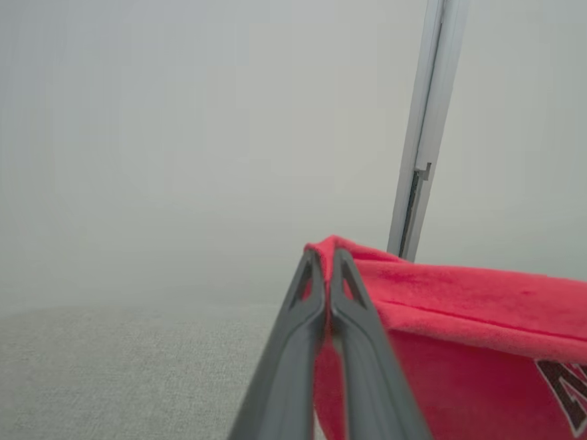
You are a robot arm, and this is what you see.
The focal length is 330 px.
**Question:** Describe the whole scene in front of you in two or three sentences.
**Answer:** My dark gripper fingers point forward from the bottom of the view, with bright red fabric at their tips that spreads out to the right and has a dark, pale-edged marking near the corner. Behind it is a plain, pale grey-white backdrop with a slanted metallic strip running up it. A speckled grey surface lies at the lower left.

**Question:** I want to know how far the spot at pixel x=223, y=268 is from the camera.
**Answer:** around 0.715 meters

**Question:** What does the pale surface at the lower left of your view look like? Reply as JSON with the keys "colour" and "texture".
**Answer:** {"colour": "grey", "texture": "finely speckled"}

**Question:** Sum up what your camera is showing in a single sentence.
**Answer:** My gripper is at a piece of bright red fabric, in front of a pale backdrop with a metallic strip and beside a speckled grey surface.

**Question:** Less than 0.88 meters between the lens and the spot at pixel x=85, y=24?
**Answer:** yep

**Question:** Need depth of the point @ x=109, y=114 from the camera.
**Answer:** around 0.621 meters

